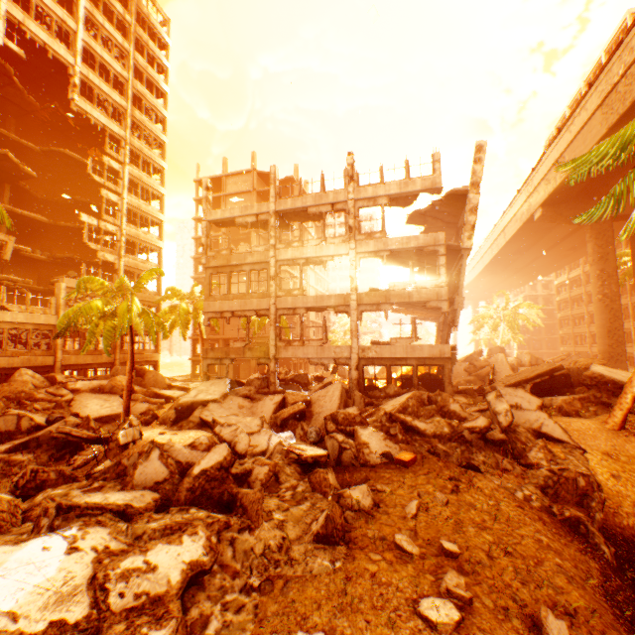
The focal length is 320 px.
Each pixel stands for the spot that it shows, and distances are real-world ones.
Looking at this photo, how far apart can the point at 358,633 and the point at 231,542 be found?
2423mm

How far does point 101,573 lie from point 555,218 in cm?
3479

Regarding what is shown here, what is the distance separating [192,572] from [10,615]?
199cm

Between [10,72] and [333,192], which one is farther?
[10,72]

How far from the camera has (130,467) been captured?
23.1 feet

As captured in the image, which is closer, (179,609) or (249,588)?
(179,609)

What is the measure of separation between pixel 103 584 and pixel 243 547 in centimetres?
197

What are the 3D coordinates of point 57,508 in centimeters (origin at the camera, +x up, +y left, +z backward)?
(-313, 426, -520)

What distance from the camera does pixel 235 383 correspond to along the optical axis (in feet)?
68.1

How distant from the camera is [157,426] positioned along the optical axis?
18.9 m

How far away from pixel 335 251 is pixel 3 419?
17955 millimetres

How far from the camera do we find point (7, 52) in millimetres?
24766

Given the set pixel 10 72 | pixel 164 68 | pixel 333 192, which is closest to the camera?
pixel 333 192

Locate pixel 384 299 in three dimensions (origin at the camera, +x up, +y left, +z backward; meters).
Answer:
(1.02, -3.72, -17.64)

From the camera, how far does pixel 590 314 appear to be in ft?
155

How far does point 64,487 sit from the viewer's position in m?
6.59

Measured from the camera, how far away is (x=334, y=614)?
415 centimetres

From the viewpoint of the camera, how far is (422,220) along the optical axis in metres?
21.9

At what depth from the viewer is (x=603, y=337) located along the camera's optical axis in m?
25.2

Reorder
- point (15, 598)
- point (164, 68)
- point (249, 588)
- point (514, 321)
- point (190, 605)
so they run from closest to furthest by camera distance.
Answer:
point (15, 598) < point (190, 605) < point (249, 588) < point (164, 68) < point (514, 321)

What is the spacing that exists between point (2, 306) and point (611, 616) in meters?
30.4

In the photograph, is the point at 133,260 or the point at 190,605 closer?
the point at 190,605

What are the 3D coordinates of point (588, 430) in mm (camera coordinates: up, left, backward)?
(-4137, -9969, -11664)
